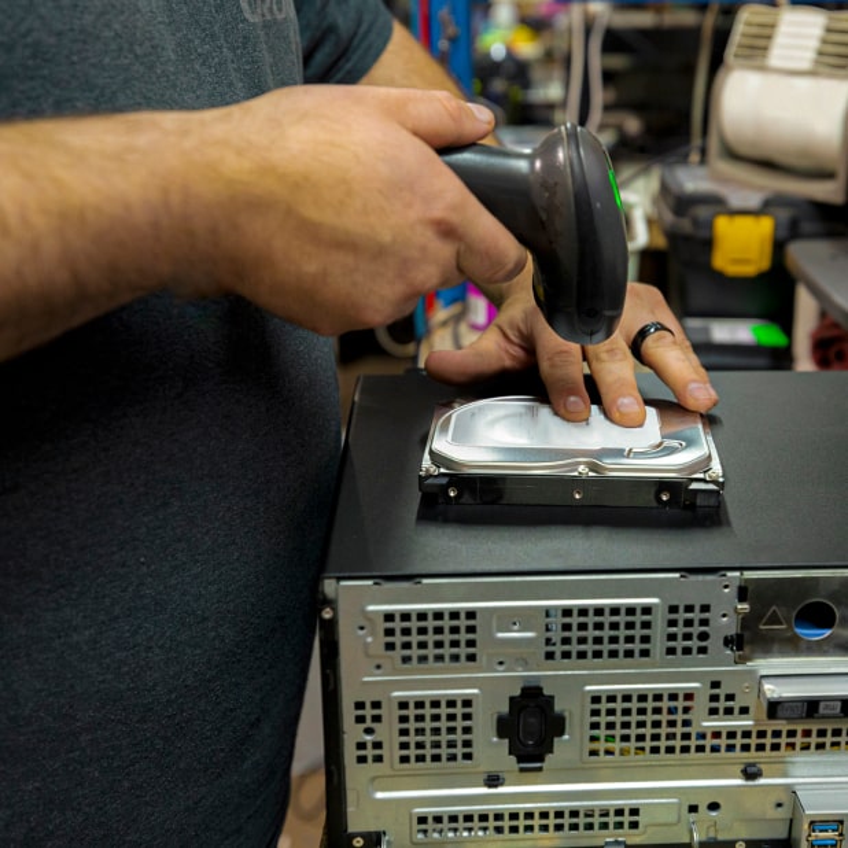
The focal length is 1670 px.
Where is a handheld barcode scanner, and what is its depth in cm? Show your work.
Pixel: (559, 222)
Opposite edges: (520, 151), (614, 330)
Size in pixels = sqrt((614 - 520)^2 + (330 - 151)^2) = 202 px
Actual size: about 9.2 cm
Distance from the camera = focal length * actual size / size in pixels = 1670 * 9.2 / 202 = 76.1 cm
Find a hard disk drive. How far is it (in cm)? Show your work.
Pixel: (567, 456)
Opposite edges: (424, 450), (721, 467)
Size in pixels = sqrt((721 - 424)^2 + (467 - 450)^2) = 297 px
Actual size: about 14.8 cm
Distance from the camera = focal length * actual size / size in pixels = 1670 * 14.8 / 297 = 83.2 cm
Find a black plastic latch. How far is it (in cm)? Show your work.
Pixel: (531, 727)
Opposite edges: (528, 770), (533, 686)
Size in pixels = sqrt((533 - 528)^2 + (770 - 686)^2) = 84 px
Actual size: about 4.0 cm
Distance from the camera = focal length * actual size / size in pixels = 1670 * 4.0 / 84 = 79.5 cm
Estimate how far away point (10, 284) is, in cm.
66.5
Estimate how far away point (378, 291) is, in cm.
74.2
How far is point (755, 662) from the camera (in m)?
0.793
